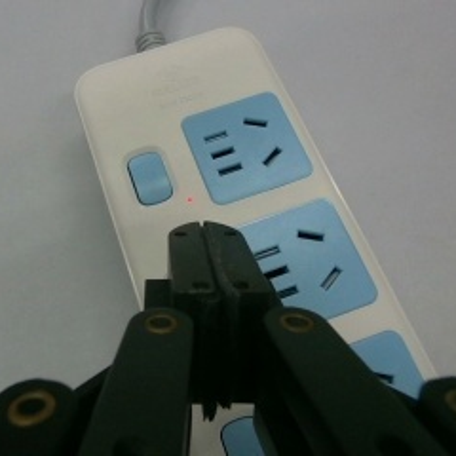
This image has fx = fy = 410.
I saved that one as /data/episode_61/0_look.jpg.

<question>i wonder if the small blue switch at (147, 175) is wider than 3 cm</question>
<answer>No</answer>
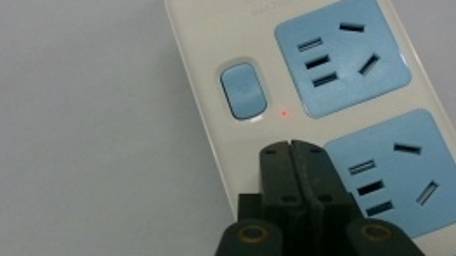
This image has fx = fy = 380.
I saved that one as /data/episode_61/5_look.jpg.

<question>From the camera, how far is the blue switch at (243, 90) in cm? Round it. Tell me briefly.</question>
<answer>The blue switch at (243, 90) sits about 12 cm away.</answer>
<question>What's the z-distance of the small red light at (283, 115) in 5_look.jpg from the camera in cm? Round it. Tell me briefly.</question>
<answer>Roughly 12 cm.</answer>
